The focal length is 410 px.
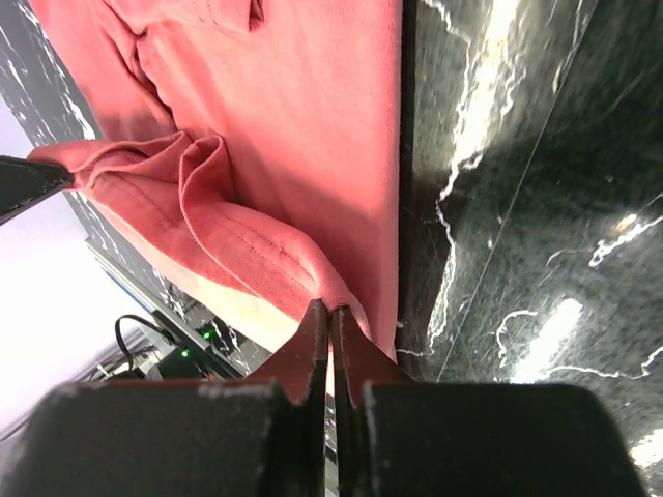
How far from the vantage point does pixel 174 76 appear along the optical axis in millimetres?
188

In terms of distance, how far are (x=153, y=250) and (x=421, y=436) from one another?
7.66 inches

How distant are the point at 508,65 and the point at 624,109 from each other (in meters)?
0.029

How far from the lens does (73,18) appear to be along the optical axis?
21.6 centimetres

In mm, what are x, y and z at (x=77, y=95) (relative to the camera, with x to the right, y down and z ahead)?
(-204, -124, 317)

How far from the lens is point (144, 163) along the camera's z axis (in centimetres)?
20.8

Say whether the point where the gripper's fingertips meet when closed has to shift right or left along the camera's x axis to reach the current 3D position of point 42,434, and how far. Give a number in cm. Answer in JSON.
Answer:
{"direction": "left", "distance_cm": 2.1}

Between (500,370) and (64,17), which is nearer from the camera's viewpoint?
(500,370)

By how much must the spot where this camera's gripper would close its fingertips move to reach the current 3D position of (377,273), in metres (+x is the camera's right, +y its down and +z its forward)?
(0.020, -0.010, 0.026)

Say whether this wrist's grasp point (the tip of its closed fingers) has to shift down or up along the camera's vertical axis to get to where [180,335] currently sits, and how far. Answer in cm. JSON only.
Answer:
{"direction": "down", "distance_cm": 10.4}

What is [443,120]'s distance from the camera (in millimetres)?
123

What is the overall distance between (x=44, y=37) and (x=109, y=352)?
753mm

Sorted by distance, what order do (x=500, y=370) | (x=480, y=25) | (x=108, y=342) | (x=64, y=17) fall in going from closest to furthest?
(x=480, y=25), (x=500, y=370), (x=64, y=17), (x=108, y=342)

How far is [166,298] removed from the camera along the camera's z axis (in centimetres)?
54.8

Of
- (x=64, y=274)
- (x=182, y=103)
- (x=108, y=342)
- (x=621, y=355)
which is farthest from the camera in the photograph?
(x=108, y=342)

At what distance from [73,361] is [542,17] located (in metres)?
0.968

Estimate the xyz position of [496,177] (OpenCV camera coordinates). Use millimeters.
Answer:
(49, -23, 123)

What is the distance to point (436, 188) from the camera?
140 mm

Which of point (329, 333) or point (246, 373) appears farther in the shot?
point (329, 333)

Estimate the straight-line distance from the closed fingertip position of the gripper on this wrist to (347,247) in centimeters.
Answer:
3.7

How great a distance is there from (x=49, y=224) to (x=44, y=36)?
44.3cm

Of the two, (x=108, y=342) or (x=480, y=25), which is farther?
(x=108, y=342)

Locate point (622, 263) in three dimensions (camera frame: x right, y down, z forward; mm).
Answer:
(81, 3, 113)

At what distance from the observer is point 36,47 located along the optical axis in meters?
0.313

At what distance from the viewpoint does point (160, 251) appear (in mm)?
197

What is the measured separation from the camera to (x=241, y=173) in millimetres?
200

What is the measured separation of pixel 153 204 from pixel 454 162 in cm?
15.1
